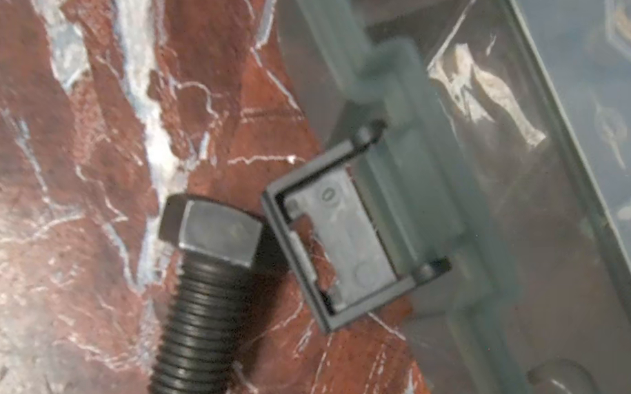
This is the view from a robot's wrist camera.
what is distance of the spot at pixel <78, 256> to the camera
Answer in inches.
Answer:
4.2 inches
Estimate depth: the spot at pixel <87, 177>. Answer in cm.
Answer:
11.2 centimeters
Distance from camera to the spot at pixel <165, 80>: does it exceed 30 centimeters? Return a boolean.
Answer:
false
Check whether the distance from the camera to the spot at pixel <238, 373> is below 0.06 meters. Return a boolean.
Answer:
false
